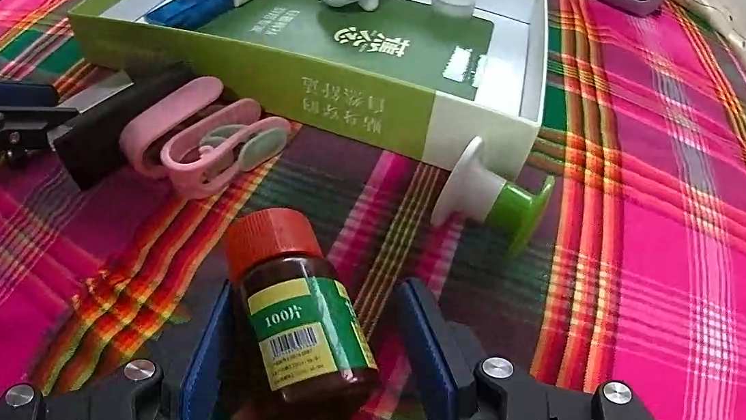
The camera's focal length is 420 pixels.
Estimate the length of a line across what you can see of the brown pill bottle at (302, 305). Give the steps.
True size ≈ 2.6 cm
Endpoints: (252, 326), (345, 288)
Apparent size = √((345 - 252)² + (326 - 288)²) = 100 px
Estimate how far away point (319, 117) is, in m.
0.166
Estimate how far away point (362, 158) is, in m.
0.164
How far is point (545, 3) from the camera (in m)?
0.177
